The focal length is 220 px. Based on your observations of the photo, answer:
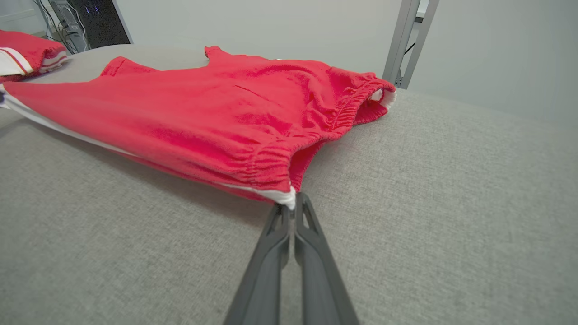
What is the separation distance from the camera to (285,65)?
0.26 meters

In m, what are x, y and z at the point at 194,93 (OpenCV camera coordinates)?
(-0.095, -0.087, 0.223)

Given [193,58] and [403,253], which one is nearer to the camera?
[403,253]

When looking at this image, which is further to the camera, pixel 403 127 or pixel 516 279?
pixel 403 127

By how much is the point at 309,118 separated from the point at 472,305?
0.16 meters

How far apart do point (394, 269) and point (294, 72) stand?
0.731ft

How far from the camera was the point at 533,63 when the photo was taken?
15.95 inches

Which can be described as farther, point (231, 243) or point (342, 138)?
point (342, 138)

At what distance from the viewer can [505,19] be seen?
38.9cm

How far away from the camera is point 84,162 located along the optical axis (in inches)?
7.04

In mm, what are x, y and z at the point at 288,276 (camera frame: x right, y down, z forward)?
(0, 50, 114)

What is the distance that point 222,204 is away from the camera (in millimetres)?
147

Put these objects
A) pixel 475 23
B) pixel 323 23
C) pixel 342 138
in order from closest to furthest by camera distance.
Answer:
pixel 342 138 → pixel 475 23 → pixel 323 23

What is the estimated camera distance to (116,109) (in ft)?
0.60

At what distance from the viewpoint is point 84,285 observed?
11.8 centimetres

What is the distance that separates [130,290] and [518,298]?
20.3cm

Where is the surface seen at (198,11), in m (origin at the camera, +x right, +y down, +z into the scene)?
(-0.274, -0.508, 0.657)

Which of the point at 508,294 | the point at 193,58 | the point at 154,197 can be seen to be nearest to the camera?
the point at 508,294

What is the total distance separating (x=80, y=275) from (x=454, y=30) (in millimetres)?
665

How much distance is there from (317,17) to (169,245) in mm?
605

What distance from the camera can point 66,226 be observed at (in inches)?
5.55

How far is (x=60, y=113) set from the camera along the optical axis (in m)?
0.19

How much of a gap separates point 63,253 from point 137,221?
4.6 cm
